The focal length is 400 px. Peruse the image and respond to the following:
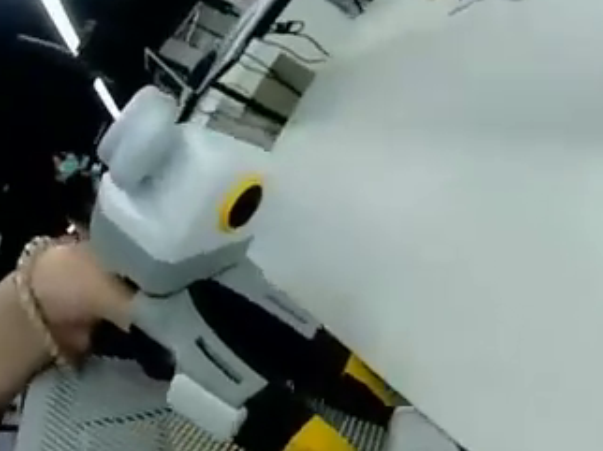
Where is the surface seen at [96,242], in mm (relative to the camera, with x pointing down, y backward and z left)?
(2, -168, 97)

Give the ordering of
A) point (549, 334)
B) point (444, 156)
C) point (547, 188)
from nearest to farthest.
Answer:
point (549, 334), point (547, 188), point (444, 156)

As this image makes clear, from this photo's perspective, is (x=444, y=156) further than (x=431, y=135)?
No

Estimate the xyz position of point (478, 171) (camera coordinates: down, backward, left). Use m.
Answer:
(-0.030, -0.181, -0.085)

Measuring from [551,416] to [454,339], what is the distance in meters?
0.055

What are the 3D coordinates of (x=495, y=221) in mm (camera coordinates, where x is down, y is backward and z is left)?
(-4, -157, -83)

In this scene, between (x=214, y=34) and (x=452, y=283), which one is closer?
(x=452, y=283)

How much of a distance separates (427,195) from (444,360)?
0.094 m

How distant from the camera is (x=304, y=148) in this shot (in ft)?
1.372

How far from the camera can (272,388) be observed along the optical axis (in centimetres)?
14.7

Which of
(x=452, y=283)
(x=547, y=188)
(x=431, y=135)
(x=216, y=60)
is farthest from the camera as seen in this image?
(x=216, y=60)

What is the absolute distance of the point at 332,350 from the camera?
20.1 cm

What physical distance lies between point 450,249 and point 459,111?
9.7 cm

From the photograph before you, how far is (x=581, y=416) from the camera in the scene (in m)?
0.088

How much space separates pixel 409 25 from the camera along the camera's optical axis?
35.9 cm

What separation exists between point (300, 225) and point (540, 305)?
230mm

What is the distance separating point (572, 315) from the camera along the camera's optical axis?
10.8 centimetres

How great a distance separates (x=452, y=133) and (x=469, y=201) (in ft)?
0.186

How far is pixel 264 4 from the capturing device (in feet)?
1.731

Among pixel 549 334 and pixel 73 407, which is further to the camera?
pixel 73 407

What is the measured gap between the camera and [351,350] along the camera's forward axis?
0.203 metres

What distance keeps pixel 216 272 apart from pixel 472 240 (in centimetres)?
12.5

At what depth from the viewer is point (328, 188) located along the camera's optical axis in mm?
318
